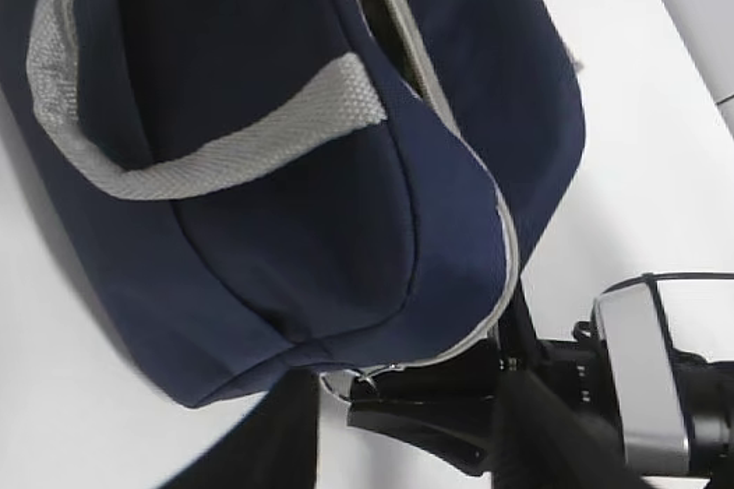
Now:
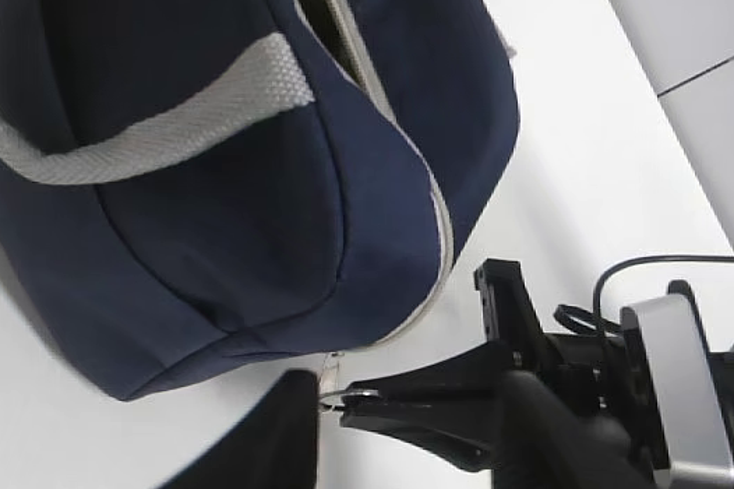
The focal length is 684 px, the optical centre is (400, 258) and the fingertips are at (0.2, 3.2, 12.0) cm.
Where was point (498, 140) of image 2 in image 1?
[564, 153]
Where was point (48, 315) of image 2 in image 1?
[120, 322]
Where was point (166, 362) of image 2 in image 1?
[234, 371]
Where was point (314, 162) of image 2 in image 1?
[386, 179]
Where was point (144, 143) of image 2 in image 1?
[220, 160]
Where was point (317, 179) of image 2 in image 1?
[389, 195]
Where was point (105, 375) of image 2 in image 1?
[174, 382]
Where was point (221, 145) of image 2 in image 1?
[295, 162]
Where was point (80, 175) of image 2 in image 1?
[158, 191]
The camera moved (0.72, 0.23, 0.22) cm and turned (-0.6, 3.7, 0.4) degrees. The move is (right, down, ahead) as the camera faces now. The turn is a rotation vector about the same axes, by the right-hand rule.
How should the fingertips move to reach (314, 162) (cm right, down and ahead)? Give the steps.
In image 1: (386, 179)
Lens distortion: small
With the camera's turn undone = (386, 179) rotated by (0.6, -3.7, -0.4) degrees = (341, 172)
Disparity in x = 341 − 314 = 27 px
Pixels from centre = 341 − 400 = -59 px
Depth = (focal length × move right − pixels from centre × move ahead) / disparity = (684 × 0.72 − (-59) × 0.22) / 27 = (492.48 − (-12.98)) / 27 = 505.46 / 27 = 18.7 cm
Right of the camera = (x − centre x) × depth / focal length = (314 − 400) × 18.7 / 684 = -2.4 cm
Down from the camera = (y − centre y) × depth / focal length = (162 − 258) × 18.7 / 684 = -2.6 cm
Offset = (right, down, depth) − fingertips = (-2.4, -2.6, 18.7) − (0.2, 3.2, 12.0) = (-2.6, -5.8, 6.7) cm
Between the fingers? no
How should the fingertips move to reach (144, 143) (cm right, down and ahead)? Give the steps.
In image 1: (220, 160)
Lens distortion: small
With the camera's turn undone = (220, 160) rotated by (0.6, -3.7, -0.4) degrees = (171, 152)
Disparity in x = 171 − 144 = 27 px
Pixels from centre = 171 − 400 = -229 px
Depth = (focal length × move right − pixels from centre × move ahead) / disparity = (684 × 0.72 − (-229) × 0.22) / 27 = (492.48 − (-50.38)) / 27 = 542.86 / 27 = 20.1 cm
Right of the camera = (x − centre x) × depth / focal length = (144 − 400) × 20.1 / 684 = -7.5 cm
Down from the camera = (y − centre y) × depth / focal length = (143 − 258) × 20.1 / 684 = -3.4 cm
Offset = (right, down, depth) − fingertips = (-7.5, -3.4, 20.1) − (0.2, 3.2, 12.0) = (-7.7, -6.6, 8.1) cm
Between the fingers? no
